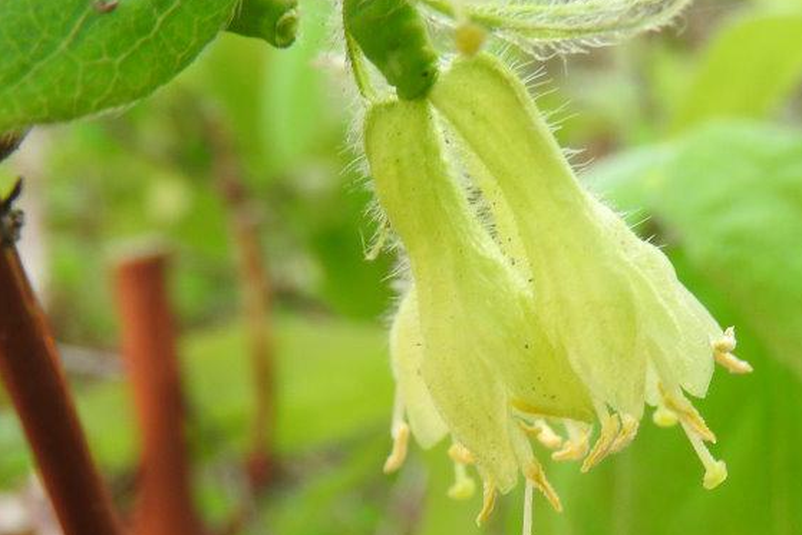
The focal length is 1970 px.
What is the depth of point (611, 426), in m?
0.064
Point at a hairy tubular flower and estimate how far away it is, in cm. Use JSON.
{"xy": [462, 320], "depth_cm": 6.4}
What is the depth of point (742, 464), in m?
0.081
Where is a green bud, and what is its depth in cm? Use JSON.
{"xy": [390, 36], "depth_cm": 6.1}
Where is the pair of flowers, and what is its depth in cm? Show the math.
Pixel: (524, 294)
Endpoints: (429, 92), (601, 458)
Size in the image = √((601 - 429)² + (458 - 92)²) = 404 px
Actual size ≈ 1.3 cm
Depth = focal length × actual size / size in the image = 1970 × 1.3 / 404 = 6.3 cm
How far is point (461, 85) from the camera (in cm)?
6.3
